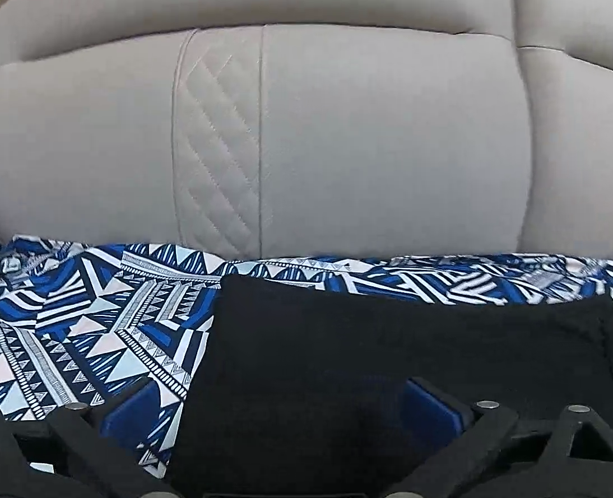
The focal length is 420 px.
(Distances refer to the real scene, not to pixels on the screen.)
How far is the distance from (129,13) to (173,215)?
0.759 ft

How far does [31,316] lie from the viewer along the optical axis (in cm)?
30.0

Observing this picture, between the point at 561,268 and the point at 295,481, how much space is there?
0.370 metres

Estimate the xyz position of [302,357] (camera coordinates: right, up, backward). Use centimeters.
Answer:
(-0.2, -5.8, -22.1)

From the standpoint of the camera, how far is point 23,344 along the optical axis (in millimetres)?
265

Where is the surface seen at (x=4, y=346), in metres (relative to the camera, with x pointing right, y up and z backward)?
(-0.235, -0.072, -0.258)

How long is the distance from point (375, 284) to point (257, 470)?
21.7 centimetres

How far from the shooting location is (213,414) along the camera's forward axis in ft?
0.620

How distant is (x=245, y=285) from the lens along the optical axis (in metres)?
0.264

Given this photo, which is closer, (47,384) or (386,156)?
(47,384)

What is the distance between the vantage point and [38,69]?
380 mm

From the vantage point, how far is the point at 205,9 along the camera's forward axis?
37.1 cm

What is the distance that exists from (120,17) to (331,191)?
0.297 meters

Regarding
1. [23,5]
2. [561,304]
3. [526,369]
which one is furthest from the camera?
[23,5]

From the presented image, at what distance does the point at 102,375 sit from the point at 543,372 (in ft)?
0.908

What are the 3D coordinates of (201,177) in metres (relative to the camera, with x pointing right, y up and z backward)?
(-0.096, 0.067, -0.376)

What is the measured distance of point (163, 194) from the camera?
15.07 inches

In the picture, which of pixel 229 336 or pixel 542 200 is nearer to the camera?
pixel 229 336

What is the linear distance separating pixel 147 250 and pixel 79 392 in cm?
19.2

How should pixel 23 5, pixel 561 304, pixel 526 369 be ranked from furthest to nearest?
pixel 23 5
pixel 561 304
pixel 526 369

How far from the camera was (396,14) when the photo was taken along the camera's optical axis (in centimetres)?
37.9

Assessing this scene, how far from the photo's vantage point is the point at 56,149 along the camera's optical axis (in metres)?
0.379

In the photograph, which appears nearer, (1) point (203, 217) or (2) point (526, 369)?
(2) point (526, 369)
